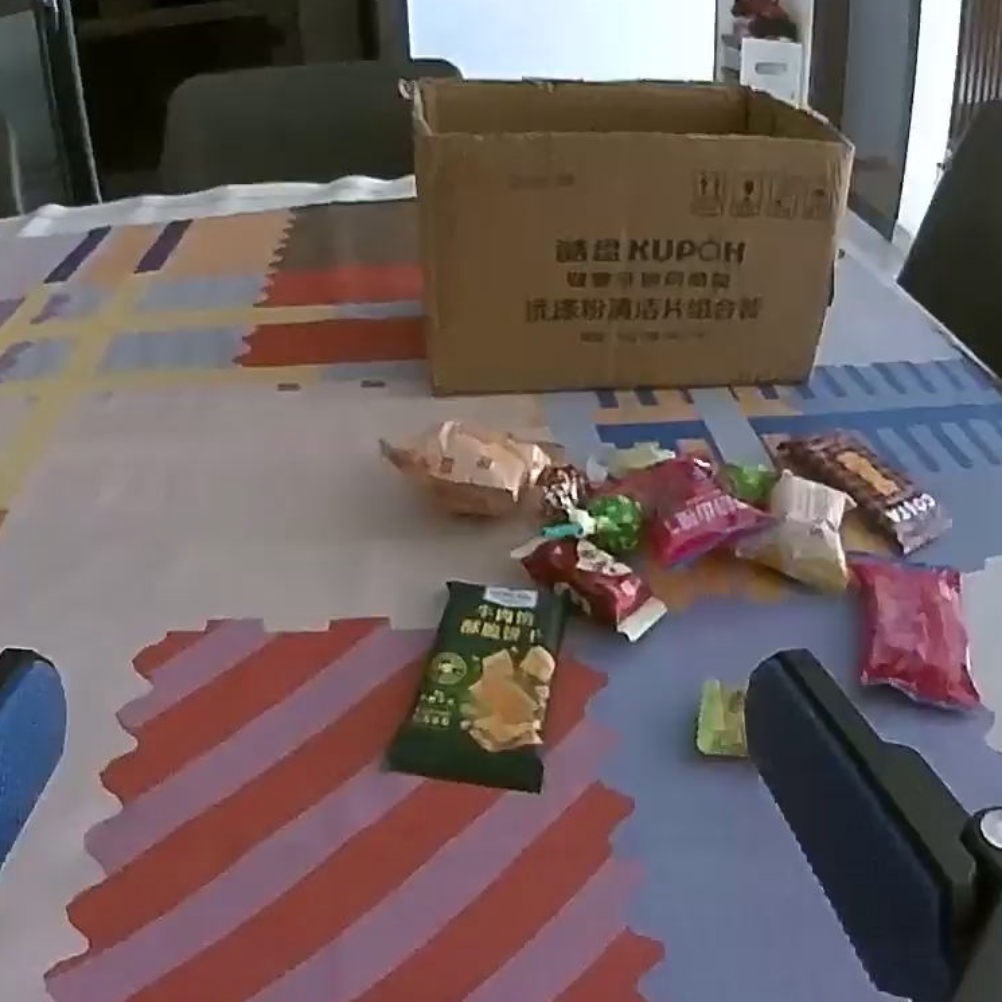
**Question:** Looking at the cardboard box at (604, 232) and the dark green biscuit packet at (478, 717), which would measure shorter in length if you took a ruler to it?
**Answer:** The dark green biscuit packet.

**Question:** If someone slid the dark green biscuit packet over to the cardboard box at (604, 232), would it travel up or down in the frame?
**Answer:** Up.

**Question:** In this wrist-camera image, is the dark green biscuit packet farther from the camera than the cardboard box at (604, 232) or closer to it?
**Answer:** Closer.

